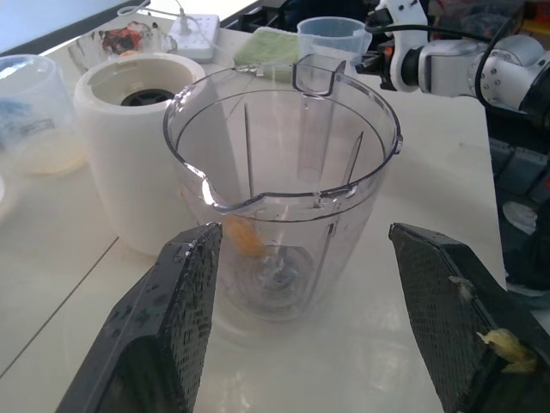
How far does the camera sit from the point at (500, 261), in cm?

35 cm

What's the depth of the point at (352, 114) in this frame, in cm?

22 cm

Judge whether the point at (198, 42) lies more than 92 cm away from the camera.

no

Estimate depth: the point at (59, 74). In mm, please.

381 mm

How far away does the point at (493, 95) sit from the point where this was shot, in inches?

13 in

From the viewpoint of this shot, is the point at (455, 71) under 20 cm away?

no

